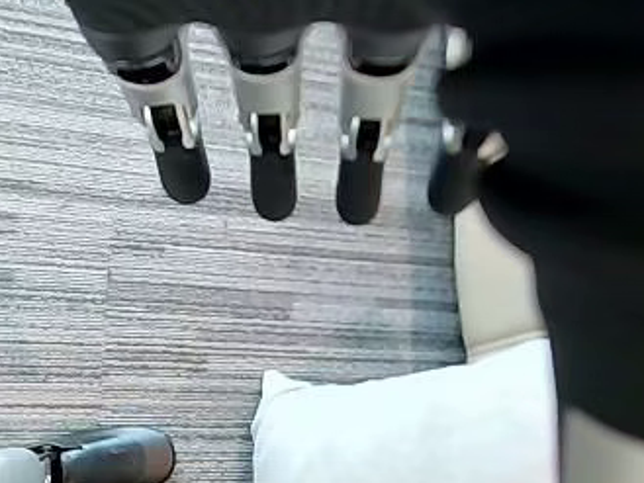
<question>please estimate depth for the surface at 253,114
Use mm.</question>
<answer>about 174 mm</answer>
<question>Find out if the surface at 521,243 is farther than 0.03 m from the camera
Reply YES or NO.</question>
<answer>YES</answer>
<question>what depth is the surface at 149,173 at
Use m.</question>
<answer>about 0.672 m</answer>
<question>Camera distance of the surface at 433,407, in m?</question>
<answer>about 0.447 m</answer>
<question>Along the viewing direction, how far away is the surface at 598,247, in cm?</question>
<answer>about 5.5 cm</answer>
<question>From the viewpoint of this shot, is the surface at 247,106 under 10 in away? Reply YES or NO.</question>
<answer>YES</answer>
